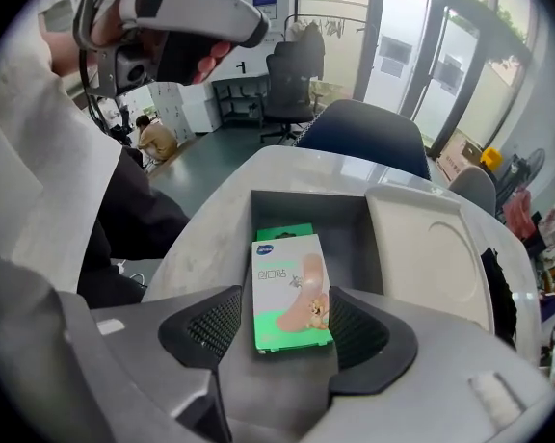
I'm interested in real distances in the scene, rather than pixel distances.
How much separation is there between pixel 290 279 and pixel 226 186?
182 millimetres

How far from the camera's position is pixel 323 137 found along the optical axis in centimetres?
34.4

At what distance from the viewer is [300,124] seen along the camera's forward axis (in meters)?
1.583

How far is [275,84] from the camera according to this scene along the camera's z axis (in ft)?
3.794

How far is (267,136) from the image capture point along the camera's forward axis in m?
1.638

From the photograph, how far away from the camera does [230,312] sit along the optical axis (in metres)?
0.086

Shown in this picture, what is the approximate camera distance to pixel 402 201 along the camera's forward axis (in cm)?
12.0

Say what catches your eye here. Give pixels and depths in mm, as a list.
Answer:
- package (290,289): 125 mm

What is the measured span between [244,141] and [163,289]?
77.15 inches

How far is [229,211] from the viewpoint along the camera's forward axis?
8.12 inches

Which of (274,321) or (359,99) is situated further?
(359,99)

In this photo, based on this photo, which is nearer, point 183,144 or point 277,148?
point 277,148

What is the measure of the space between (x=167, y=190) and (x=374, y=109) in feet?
6.061

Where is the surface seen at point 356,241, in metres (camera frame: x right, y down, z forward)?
(0.096, 0.025, 0.165)

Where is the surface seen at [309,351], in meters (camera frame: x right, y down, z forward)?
(0.028, 0.119, 0.107)

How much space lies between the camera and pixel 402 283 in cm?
8.3

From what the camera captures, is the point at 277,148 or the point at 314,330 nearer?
the point at 314,330

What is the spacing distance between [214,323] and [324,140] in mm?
419
